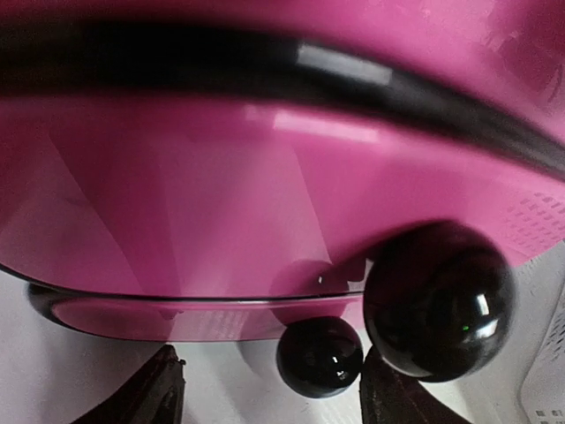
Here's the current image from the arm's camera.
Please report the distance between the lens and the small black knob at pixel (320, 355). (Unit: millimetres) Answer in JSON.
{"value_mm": 83}
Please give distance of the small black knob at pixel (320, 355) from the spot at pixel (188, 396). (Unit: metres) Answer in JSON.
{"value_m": 0.062}
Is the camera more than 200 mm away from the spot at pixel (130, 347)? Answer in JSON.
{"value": false}
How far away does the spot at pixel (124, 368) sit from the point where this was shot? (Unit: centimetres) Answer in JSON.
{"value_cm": 10.2}
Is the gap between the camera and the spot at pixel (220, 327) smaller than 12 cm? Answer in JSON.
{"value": true}
